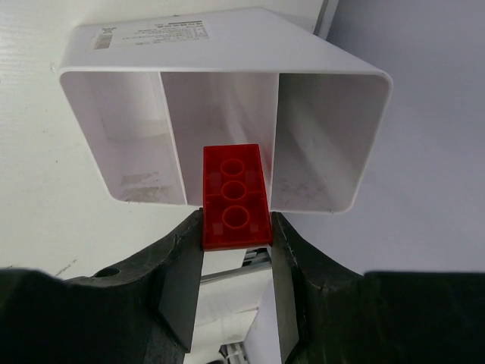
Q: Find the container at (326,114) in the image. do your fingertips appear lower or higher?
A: In the image, the fingertips appear lower than the container at (326,114).
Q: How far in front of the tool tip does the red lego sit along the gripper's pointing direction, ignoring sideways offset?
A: About 7 mm, forward only.
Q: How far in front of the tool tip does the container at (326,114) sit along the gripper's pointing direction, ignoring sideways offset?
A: About 74 mm, forward only.
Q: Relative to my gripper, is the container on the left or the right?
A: It's right for the container.
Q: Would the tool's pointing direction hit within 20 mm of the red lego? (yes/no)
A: yes
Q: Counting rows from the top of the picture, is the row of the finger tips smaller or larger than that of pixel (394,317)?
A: The row number is smaller for the finger tips.
